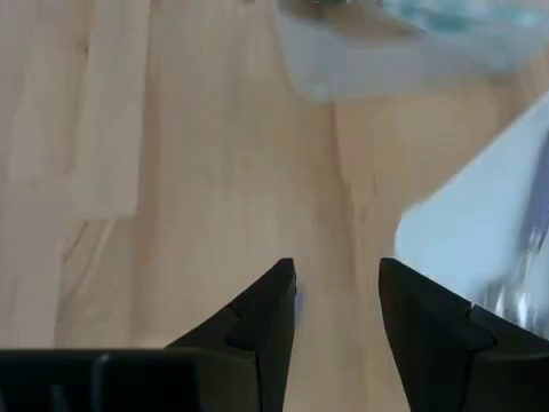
Prompt: Which is nearer to the camera, would you say: point (303, 331) or point (285, 72)?
Response: Point (303, 331).

Prompt: Distance from camera to point (337, 45): does it exceed 200mm? True or false?
Response: True.

Prompt: At what distance from the camera does point (522, 139) appear, in millimeters?
Response: 234mm.

Prompt: Depth estimate for point (520, 90), please. I need it in millimeters.
Response: 252mm.

Prompt: What's the camera's distance to point (464, 63), in millimeters?
Response: 261mm.

Prompt: I'd like the distance from the camera to point (360, 195). I need it in millimeters.
Response: 240mm.

